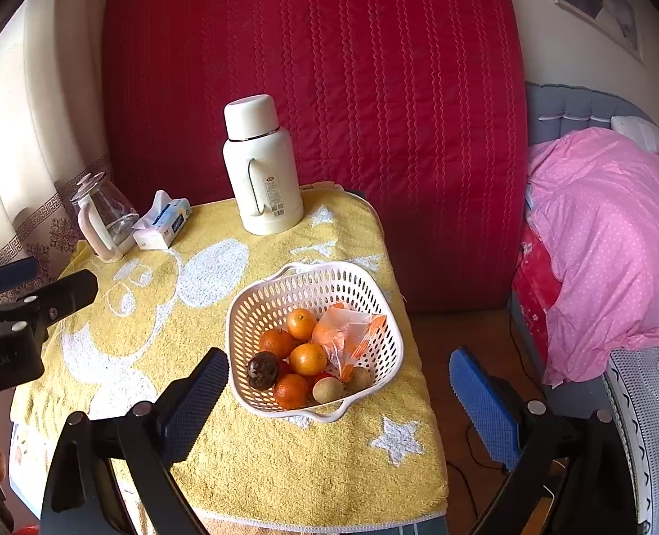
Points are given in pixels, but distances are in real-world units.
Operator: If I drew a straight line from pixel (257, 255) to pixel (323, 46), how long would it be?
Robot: 0.781 m.
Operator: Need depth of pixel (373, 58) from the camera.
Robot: 0.733 m.
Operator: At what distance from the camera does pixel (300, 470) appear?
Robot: 0.219 m.
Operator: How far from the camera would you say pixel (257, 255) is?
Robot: 0.456 m.
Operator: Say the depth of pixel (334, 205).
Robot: 0.552 m.
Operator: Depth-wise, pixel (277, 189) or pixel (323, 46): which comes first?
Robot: Pixel (277, 189).
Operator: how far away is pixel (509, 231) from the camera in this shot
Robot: 0.961 m.
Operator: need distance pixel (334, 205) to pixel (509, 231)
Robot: 0.839 m.
